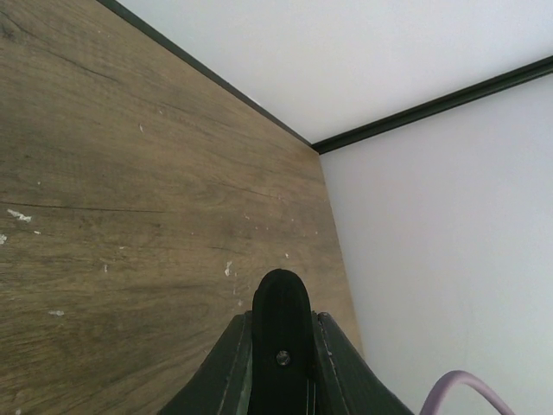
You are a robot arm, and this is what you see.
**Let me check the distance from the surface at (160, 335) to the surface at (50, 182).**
6.2 inches

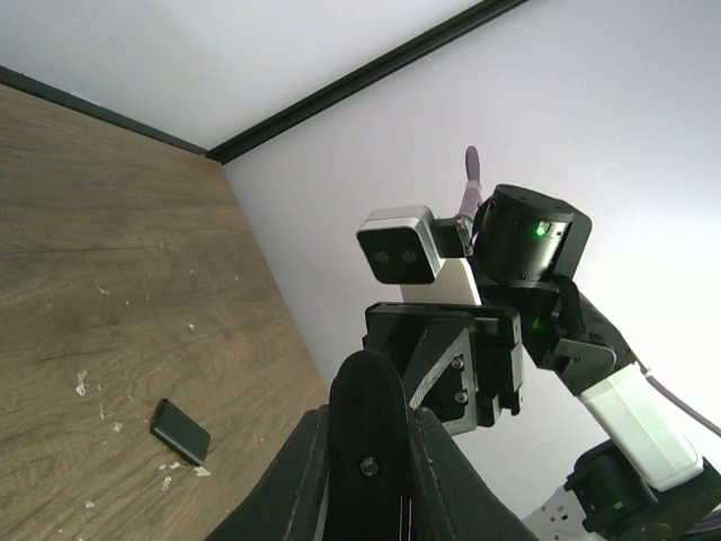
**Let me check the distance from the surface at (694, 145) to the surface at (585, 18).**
11.6 inches

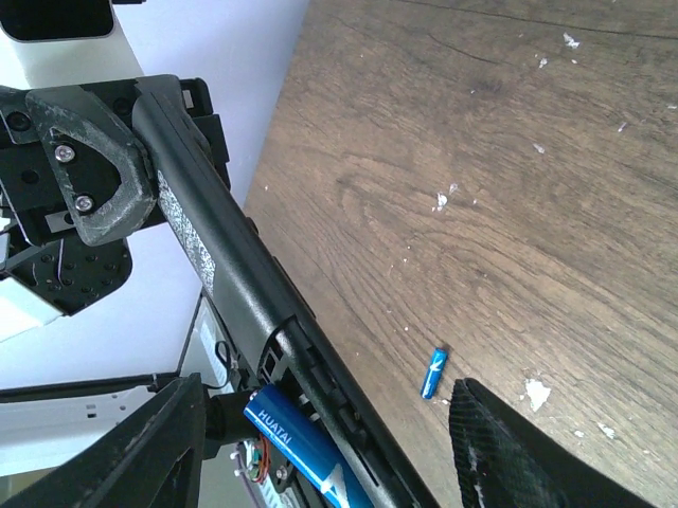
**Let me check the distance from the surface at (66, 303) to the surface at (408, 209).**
11.0 inches

